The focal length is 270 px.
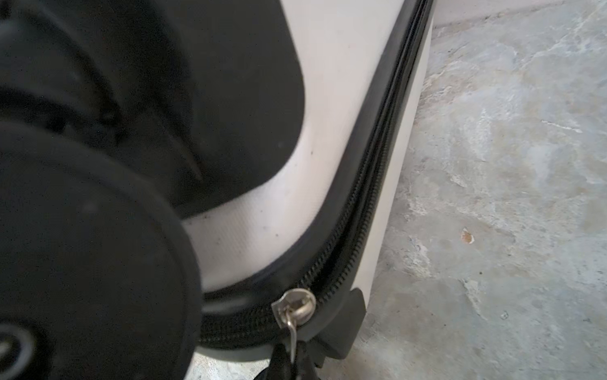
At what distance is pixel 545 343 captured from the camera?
0.17 meters

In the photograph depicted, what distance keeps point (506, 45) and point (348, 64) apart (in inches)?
13.28

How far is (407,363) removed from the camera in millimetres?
179

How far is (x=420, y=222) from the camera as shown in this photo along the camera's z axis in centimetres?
23.5

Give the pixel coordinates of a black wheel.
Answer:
(33,256)

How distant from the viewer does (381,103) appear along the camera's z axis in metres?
0.13

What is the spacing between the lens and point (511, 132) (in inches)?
10.32

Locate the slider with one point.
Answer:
(294, 306)

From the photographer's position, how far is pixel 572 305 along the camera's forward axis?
175 mm

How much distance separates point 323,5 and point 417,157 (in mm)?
222

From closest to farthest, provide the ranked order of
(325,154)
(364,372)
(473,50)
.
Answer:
(325,154)
(364,372)
(473,50)

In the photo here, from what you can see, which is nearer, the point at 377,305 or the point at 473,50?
the point at 377,305

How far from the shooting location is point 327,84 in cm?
8.4

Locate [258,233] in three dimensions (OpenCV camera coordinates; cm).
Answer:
(-1.3, 1.2, 8.0)

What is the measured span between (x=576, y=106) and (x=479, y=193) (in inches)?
4.61

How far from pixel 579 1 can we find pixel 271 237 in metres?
0.46

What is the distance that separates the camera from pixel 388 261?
8.76 inches

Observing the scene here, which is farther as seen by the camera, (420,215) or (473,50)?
(473,50)

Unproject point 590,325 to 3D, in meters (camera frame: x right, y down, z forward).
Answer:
(0.163, 0.073, 0.167)
